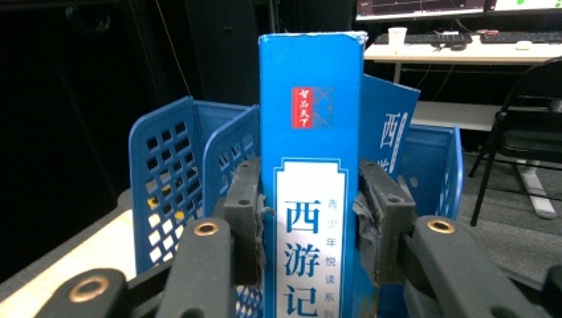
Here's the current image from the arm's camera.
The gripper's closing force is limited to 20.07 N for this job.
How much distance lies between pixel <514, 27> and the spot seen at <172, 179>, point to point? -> 176.2cm
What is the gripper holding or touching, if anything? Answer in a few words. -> A blue book or box
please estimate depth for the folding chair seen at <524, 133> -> 117.4cm
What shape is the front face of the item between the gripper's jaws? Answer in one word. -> Rectangular
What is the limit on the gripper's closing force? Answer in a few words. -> 20.07 N
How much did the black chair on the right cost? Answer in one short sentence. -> I can't tell the chair's price from the photo.
